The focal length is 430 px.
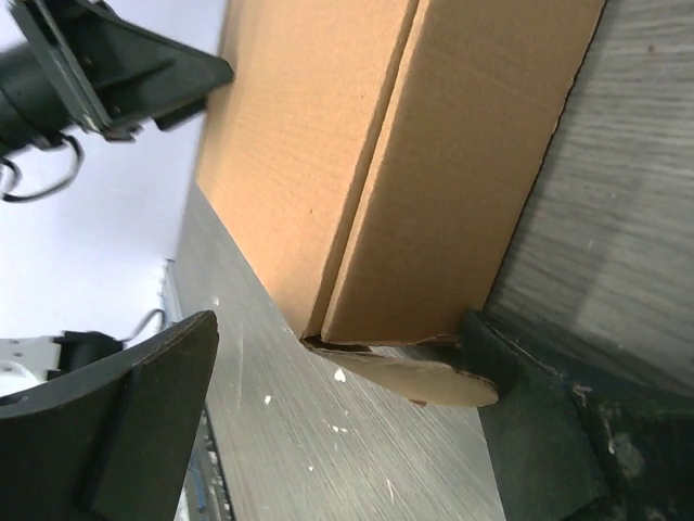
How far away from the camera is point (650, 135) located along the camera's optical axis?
0.371 ft

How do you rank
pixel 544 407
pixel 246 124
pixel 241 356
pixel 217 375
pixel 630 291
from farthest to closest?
pixel 217 375
pixel 241 356
pixel 246 124
pixel 630 291
pixel 544 407

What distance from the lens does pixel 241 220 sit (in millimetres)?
211

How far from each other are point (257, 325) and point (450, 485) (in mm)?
229

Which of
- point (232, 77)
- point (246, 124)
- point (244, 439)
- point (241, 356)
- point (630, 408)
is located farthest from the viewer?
point (241, 356)

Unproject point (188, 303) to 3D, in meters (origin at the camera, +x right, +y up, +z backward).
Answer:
(-0.222, -0.055, -0.616)

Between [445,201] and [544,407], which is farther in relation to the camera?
[445,201]

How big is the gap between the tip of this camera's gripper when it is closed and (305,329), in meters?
0.017

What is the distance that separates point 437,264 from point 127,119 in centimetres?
21.6

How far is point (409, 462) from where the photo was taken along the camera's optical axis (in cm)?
17.9

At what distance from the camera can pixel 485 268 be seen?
147mm

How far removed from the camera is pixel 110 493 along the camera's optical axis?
0.082 meters

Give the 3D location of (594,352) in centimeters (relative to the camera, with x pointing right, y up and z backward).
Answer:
(7.1, -2.4, -11.9)

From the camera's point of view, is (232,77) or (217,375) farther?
(217,375)

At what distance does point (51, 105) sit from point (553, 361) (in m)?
0.317

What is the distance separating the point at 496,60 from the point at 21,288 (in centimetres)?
86.7

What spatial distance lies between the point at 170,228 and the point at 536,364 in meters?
0.793

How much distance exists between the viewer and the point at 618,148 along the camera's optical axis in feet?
0.392

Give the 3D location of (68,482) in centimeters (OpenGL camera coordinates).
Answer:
(-4.5, -3.6, -7.0)

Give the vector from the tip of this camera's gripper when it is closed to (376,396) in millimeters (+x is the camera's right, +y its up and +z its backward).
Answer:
(19, -45, -54)

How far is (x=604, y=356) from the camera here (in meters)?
0.116

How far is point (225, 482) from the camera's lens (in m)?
0.385

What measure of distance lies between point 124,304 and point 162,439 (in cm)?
81.2

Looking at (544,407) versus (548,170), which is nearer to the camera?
(544,407)

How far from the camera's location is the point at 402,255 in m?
0.131

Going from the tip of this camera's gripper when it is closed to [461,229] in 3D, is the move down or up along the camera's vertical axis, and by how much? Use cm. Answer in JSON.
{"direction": "up", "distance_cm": 2.9}

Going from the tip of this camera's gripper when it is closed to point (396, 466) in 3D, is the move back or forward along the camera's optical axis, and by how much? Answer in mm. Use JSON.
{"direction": "forward", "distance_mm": 36}
